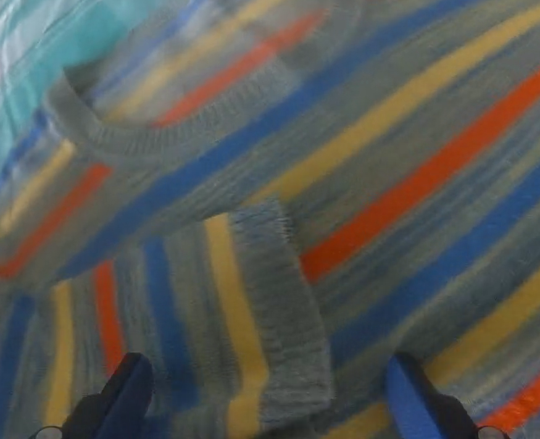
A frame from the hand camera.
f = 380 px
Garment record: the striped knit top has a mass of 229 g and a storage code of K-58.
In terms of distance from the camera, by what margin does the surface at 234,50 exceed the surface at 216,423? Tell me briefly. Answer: Estimated 4.2cm.
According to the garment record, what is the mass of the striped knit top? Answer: The recorded mass of the striped knit top is 229 g.
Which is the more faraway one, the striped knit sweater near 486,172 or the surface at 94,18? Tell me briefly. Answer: The surface at 94,18, I'd say.
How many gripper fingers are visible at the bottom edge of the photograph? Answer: Two fingers
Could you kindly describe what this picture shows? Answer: The picture shows a close view of a striped grey knit top with a ribbed neckline and a folded sleeve, lying near a teal fabric, with the two dark tips of a gripper at the lower edge.
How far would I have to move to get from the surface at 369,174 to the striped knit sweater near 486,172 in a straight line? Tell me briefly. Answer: Around 3.5cm.
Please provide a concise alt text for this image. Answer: A grey knit garment with blue, yellow and red-orange stripes lies beneath two dark gripper fingers.
